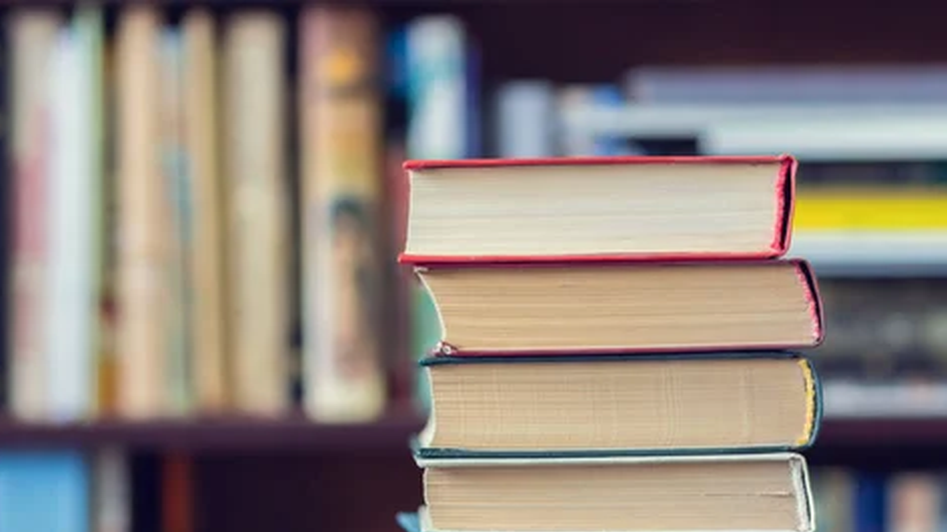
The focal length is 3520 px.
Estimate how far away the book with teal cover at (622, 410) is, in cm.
175.1
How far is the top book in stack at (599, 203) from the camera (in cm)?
176.8
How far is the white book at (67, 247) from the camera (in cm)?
347.5
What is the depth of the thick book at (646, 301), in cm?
176.3
